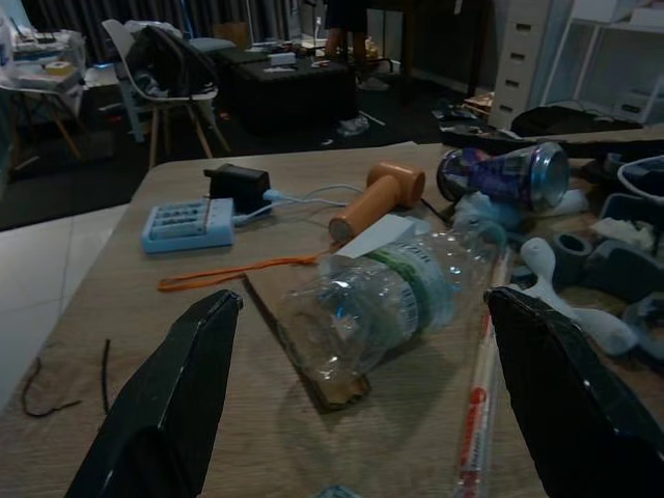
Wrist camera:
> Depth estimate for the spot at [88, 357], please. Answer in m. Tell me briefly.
In camera coordinates, the spot at [88, 357] has a depth of 0.285 m.
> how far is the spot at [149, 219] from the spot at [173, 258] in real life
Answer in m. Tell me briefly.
The spot at [149, 219] lies at a distance from the spot at [173, 258] of about 0.055 m.
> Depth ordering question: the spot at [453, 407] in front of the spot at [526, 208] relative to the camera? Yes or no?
yes
